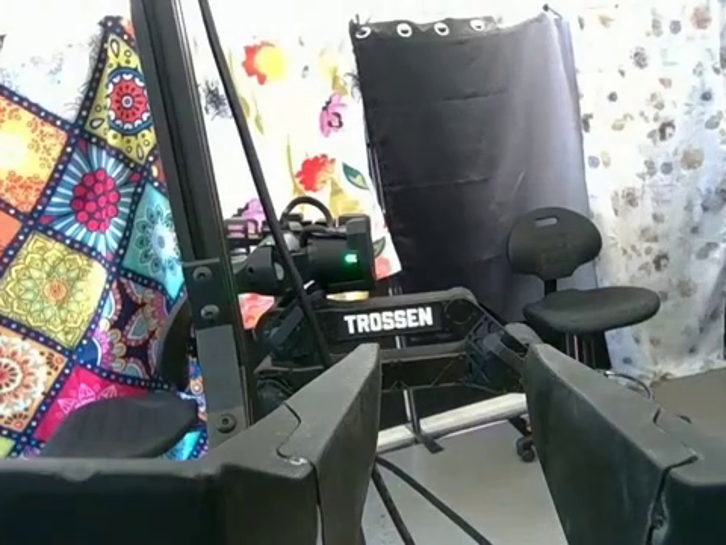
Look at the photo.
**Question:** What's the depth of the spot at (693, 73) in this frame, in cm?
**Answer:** Close to 217.6 cm.

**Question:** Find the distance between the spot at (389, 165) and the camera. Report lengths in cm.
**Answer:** Maybe 202.9 cm.

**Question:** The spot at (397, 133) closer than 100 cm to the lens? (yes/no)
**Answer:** No.

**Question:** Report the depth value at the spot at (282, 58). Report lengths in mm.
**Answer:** It's roughly 1799 mm from the lens.

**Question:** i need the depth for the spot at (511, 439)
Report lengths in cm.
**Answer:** About 207.5 cm.

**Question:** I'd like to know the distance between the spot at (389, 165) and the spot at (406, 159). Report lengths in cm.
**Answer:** roughly 7.9 cm

